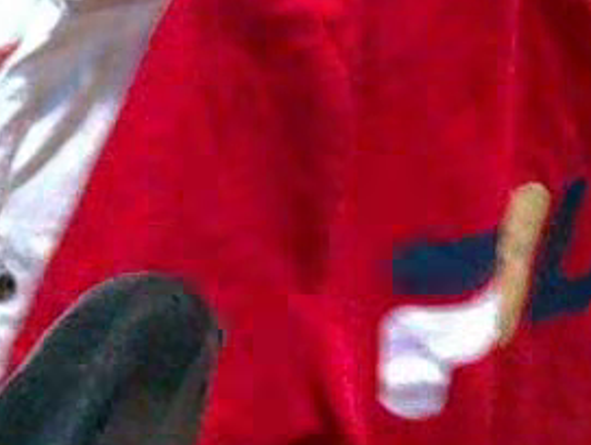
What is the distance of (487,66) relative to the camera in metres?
0.294

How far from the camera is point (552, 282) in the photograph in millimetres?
431

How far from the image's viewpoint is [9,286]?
34.0cm

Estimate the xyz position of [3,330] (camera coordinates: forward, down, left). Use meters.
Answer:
(0.342, 0.040, 0.106)

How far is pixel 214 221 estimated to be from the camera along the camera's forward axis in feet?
0.878

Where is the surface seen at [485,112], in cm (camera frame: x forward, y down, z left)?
(30.1, -3.8, -6.6)

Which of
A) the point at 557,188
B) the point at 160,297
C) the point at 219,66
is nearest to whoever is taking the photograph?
the point at 160,297

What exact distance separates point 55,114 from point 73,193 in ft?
0.095

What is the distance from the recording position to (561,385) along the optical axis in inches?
18.67

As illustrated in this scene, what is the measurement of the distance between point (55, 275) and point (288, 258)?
6.9 cm

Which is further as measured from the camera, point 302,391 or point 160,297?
point 302,391

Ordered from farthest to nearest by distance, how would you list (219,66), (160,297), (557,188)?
(557,188)
(219,66)
(160,297)

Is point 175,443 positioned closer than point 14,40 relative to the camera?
Yes

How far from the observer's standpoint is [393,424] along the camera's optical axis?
1.184 feet

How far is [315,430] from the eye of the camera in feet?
1.046

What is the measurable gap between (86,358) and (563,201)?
0.357m

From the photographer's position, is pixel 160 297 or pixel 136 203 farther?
pixel 136 203

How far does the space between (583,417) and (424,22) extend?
30.0 cm

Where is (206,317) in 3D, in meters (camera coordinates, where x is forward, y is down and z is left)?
(0.100, 0.011, 0.010)

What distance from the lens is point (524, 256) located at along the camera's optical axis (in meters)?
0.402

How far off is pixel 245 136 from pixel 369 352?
115 millimetres

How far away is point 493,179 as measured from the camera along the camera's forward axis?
1.039ft

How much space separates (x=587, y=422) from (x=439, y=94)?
0.283 meters
